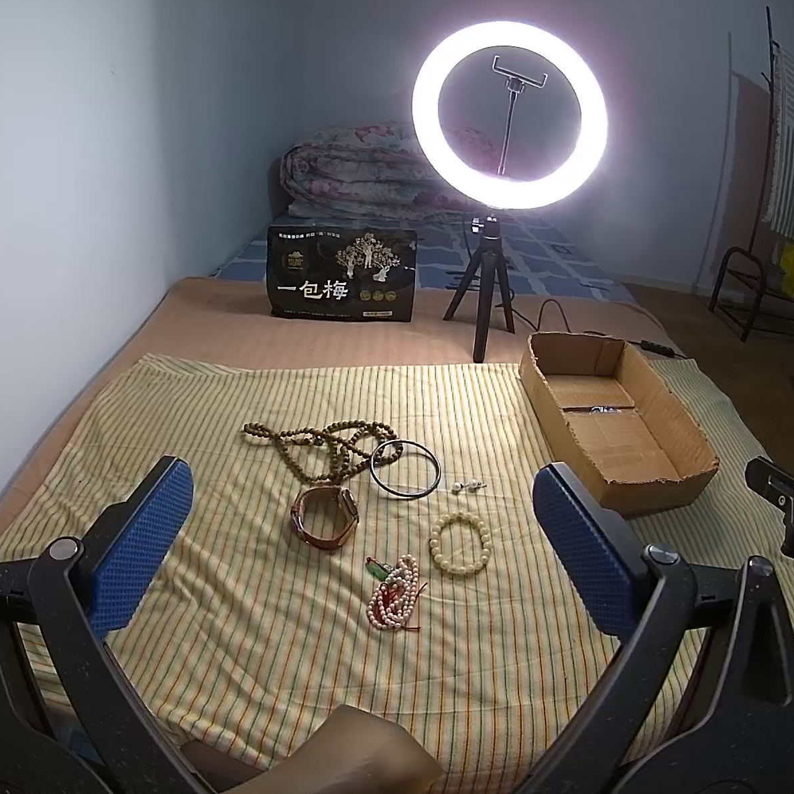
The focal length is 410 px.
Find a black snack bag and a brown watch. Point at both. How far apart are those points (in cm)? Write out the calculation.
Black snack bag: pixel (348, 274), depth ≈ 63.6 cm
Brown watch: pixel (336, 495), depth ≈ 35.4 cm
Difference in the image plane ≈ 24.5 cm
Depth difference = 63.6 − 35.4 = 28.2 cm
Straight-line distance = √(difference in the image plane² + depth difference²) = √(24.5² + 28.2²) = 37.4 cm
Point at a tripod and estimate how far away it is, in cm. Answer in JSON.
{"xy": [489, 259], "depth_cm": 55.5}
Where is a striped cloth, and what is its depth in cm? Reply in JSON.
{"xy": [251, 635], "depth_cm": 24.3}
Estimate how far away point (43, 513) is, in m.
0.299
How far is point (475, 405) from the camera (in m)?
0.481
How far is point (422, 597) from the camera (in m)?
0.276
